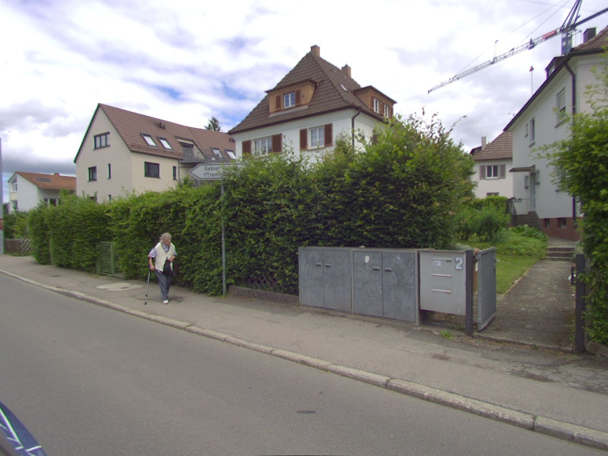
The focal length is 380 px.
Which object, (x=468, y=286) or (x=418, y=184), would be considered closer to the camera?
(x=468, y=286)

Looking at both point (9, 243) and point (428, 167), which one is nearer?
point (428, 167)

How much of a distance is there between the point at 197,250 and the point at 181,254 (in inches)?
28.8

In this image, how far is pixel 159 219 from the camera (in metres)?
10.2

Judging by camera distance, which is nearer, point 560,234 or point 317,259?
point 317,259

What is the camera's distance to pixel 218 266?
881cm

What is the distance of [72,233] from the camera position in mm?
15078

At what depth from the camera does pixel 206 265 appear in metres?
8.79

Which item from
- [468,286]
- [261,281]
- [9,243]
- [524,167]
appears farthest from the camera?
[9,243]

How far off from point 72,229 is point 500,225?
53.7 feet

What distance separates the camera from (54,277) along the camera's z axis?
14.2m

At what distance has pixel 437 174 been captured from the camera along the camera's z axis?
239 inches

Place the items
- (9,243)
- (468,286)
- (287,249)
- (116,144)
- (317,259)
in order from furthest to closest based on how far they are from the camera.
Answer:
1. (116,144)
2. (9,243)
3. (287,249)
4. (317,259)
5. (468,286)

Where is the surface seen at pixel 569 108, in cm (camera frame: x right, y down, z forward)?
(316, -138, 451)

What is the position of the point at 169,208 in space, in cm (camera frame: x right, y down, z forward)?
(-344, -49, 973)

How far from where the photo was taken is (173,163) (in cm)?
3620

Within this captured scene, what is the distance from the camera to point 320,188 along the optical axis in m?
7.10

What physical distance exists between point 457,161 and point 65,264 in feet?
53.3

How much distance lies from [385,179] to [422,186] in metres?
0.64

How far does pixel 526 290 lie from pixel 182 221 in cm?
792

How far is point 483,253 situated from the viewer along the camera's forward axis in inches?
200

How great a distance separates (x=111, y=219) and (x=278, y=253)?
9500mm

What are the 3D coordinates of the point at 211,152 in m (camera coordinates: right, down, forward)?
(-10.25, -8.06, 41.91)
